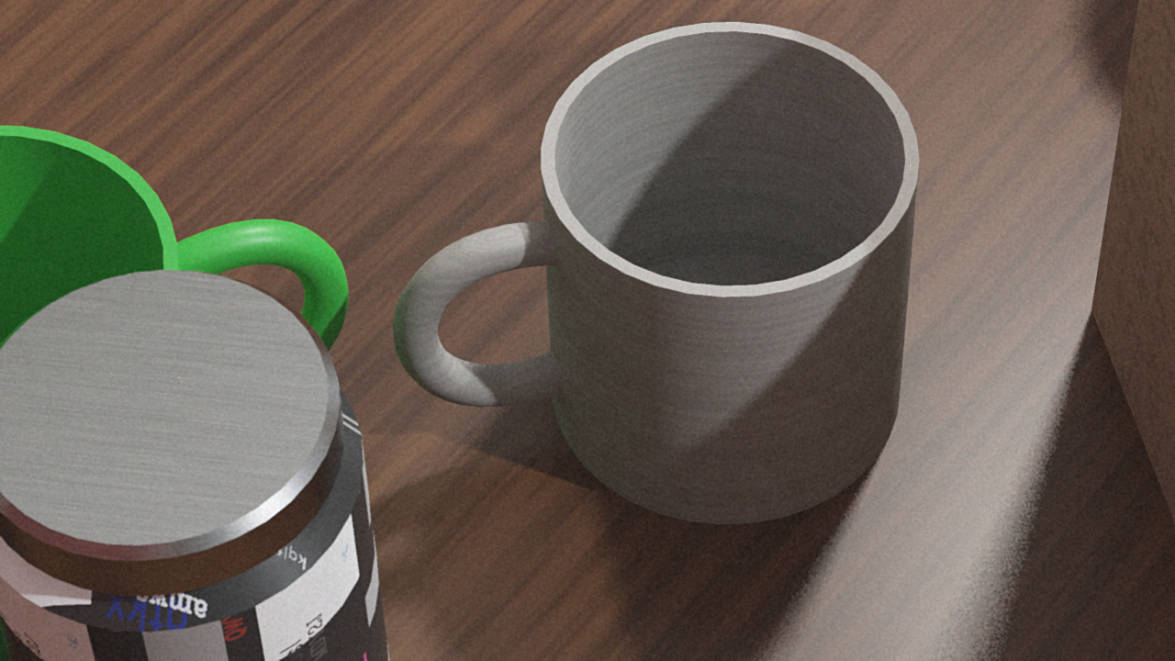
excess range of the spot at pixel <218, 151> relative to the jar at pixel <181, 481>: 0.220 meters
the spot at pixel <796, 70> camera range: 0.711 meters
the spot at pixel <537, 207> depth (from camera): 0.781 meters
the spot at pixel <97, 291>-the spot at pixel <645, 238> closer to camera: the spot at pixel <97, 291>
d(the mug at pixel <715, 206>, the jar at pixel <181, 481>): 0.212 meters
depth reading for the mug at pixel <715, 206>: 0.751 meters
